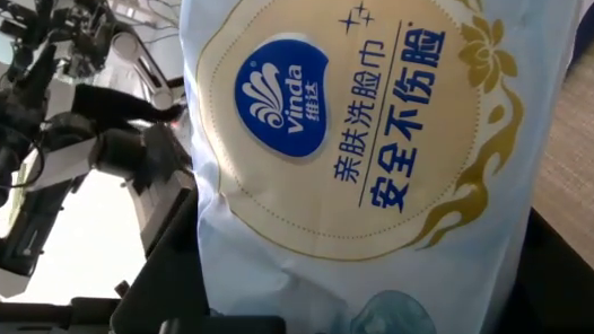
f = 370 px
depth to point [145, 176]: 632 mm
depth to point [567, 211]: 246 mm
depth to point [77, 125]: 583 mm
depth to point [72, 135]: 575 mm
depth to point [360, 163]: 67 mm
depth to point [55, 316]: 394 mm
